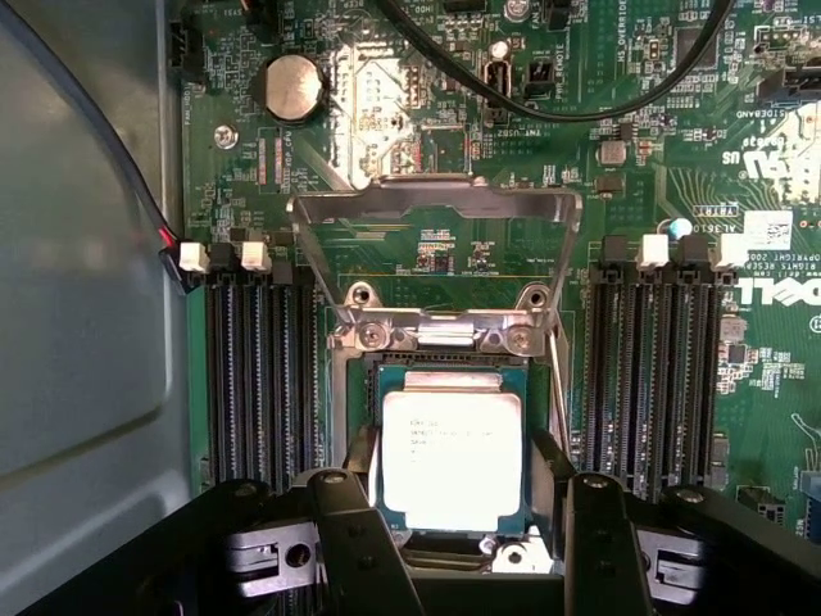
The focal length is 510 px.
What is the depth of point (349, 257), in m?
0.167
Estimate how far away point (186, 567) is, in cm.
8.1
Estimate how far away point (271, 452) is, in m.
0.174
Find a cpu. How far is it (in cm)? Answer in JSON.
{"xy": [452, 463], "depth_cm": 15.0}
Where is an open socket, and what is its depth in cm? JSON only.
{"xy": [443, 353], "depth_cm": 16.0}
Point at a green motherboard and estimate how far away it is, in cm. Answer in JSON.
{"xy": [386, 116], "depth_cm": 16.2}
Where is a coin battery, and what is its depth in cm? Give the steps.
Location: (291, 87)
Edges: (293, 54), (293, 121)
Span in the image = 121 - 54 = 67 px
Physical span ≈ 2.1 cm
Distance from the camera = focal length * physical span / span in the image = 510 * 2.1 / 67 = 16.0 cm
